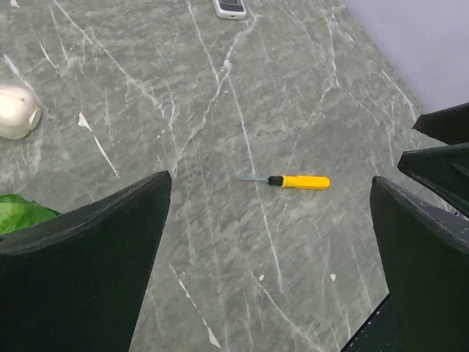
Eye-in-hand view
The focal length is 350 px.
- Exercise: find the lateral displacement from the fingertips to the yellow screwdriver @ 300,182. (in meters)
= right 0.029
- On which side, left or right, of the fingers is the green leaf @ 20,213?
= left
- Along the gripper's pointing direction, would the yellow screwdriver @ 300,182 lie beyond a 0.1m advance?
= Yep.
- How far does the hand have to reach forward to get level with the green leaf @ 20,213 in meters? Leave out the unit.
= 0.025
